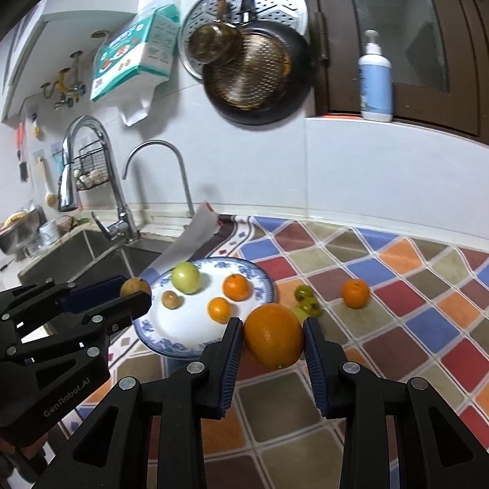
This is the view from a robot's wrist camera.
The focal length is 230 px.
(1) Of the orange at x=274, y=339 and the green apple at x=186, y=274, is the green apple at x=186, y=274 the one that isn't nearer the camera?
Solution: yes
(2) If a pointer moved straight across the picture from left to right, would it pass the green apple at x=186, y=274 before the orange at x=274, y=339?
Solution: yes
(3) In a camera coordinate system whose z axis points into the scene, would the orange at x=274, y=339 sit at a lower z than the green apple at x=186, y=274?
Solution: yes
